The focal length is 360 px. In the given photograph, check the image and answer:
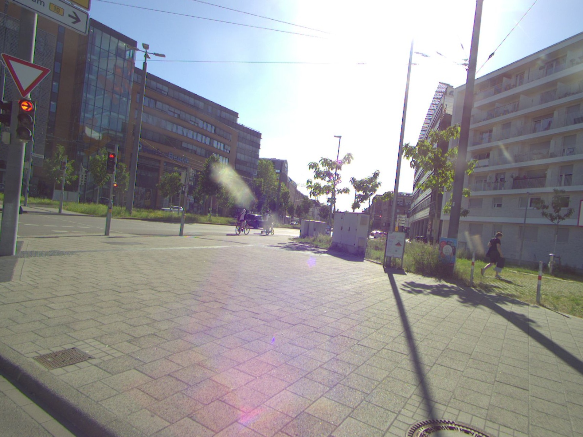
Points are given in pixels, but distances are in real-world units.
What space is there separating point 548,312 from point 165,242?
481 inches

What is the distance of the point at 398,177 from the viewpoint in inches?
500

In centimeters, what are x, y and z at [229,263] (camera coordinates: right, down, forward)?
(-167, 118, 978)

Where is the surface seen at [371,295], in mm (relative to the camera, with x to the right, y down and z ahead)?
(1621, 1500, 7148)

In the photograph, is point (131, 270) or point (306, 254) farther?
point (306, 254)

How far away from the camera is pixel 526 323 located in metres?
5.96

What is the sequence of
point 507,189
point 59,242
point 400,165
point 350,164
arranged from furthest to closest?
point 507,189 > point 350,164 > point 400,165 > point 59,242

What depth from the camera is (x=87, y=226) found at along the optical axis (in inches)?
707

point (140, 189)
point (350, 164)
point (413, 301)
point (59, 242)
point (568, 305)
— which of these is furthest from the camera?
point (140, 189)

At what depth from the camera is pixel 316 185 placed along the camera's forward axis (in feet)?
80.9

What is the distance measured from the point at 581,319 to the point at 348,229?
10814 mm

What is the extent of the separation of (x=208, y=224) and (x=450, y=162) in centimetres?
2520

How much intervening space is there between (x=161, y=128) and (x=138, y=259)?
75400 millimetres

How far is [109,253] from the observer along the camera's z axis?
9639 mm

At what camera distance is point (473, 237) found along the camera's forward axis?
43174 millimetres

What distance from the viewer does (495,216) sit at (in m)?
39.8

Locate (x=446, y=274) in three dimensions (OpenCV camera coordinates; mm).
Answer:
(5013, 1720, 11239)

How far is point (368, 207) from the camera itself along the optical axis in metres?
32.4

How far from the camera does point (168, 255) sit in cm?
1046

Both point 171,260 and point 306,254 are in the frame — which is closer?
point 171,260

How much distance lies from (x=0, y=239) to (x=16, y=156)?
5335cm

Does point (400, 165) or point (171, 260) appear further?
point (400, 165)

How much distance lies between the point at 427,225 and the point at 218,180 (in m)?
34.3
